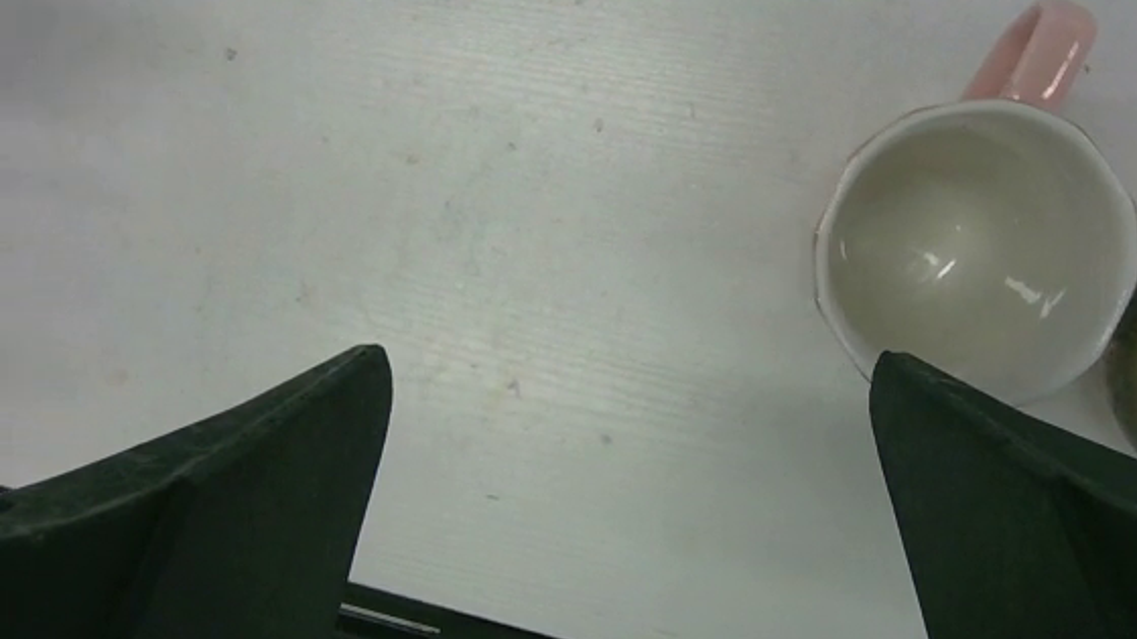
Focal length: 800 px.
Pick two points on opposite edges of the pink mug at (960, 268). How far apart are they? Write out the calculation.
Physical size ≈ 8.1 cm
Edges: (851, 358), (1099, 154)
Size in the image = √((1099 - 851)² + (358 - 154)²) = 321 px
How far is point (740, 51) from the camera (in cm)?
31.8
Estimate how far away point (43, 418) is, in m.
0.37
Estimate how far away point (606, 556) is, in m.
0.34
